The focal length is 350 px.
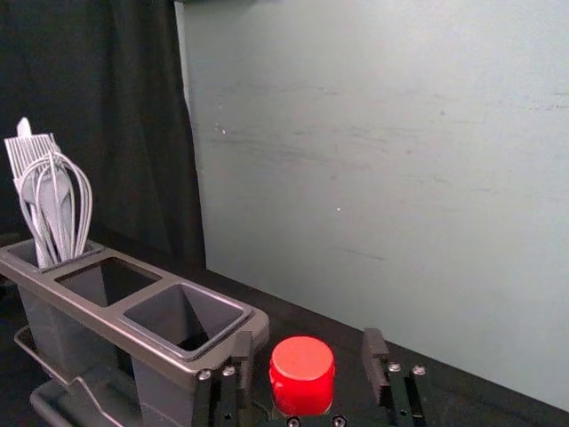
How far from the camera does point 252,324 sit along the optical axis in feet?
0.65

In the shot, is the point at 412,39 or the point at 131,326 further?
the point at 412,39

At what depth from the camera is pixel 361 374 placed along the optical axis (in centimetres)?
38.0

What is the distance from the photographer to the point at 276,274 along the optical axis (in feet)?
2.99

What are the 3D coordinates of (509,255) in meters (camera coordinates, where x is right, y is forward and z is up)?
(0.386, 0.593, -0.071)

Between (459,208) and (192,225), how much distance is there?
67.3 cm

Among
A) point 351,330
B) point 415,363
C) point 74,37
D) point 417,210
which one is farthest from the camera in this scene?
point 74,37

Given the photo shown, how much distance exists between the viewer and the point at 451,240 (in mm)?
642

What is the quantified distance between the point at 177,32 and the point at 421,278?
784 mm

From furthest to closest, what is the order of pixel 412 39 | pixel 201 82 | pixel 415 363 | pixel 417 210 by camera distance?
pixel 201 82 > pixel 417 210 > pixel 412 39 > pixel 415 363

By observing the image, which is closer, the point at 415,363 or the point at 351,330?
the point at 415,363

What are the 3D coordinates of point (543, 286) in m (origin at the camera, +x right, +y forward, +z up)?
(0.433, 0.578, -0.121)

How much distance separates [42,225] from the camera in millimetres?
284

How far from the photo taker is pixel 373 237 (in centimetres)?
72.8

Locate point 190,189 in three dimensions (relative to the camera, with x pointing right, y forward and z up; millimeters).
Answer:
(-251, 944, 66)

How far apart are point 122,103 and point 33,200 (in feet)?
2.08

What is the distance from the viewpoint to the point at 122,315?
200mm

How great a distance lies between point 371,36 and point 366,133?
0.561 feet

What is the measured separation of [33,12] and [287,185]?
60.6 cm

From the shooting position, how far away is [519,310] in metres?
0.61

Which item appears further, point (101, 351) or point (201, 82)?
point (201, 82)

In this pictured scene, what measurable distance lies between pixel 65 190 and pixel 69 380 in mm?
151

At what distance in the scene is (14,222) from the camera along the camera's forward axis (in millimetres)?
771
